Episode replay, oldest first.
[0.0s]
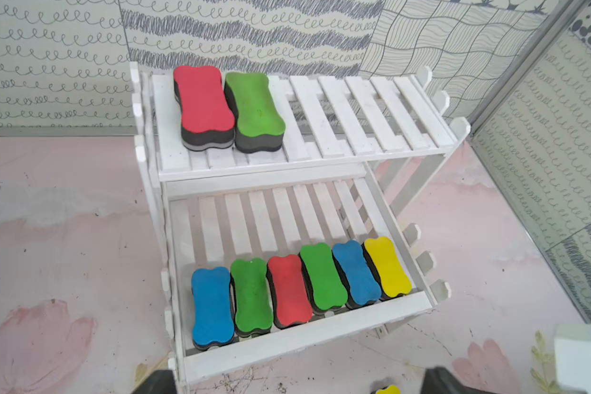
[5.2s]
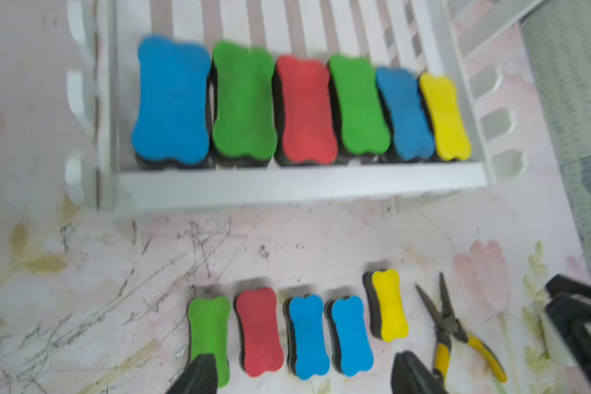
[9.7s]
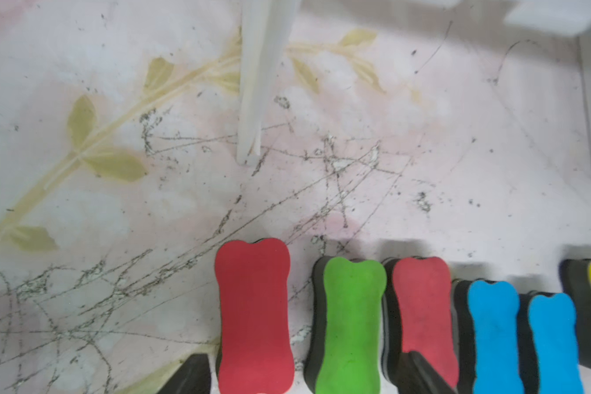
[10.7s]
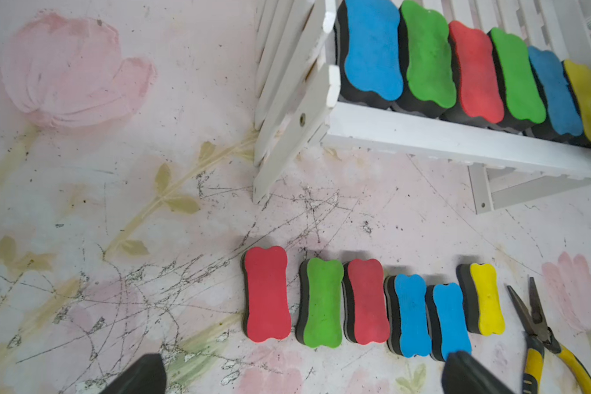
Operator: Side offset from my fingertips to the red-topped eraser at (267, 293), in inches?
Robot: left by 1.2 in
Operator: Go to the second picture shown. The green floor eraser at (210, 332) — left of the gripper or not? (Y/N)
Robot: Y
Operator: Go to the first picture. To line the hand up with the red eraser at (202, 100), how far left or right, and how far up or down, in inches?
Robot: left by 2.9 in, then up by 1.8 in
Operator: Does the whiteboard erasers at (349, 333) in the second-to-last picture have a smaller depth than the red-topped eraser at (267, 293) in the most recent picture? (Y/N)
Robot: Y
